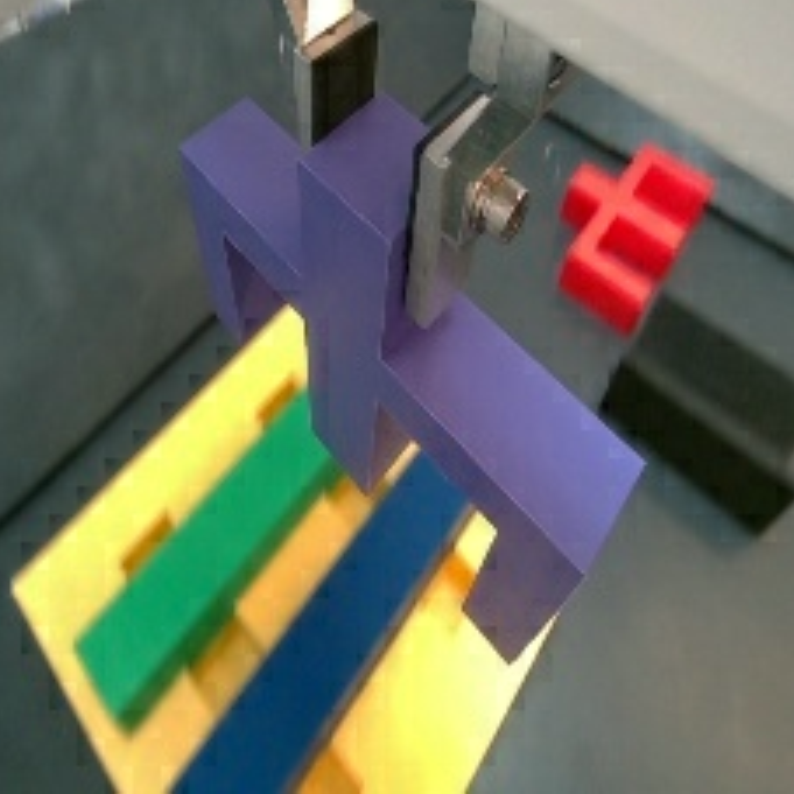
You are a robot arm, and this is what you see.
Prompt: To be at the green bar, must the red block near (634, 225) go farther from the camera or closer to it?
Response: Closer

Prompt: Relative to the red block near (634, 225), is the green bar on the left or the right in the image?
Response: Left

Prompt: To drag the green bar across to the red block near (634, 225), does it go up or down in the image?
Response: Up

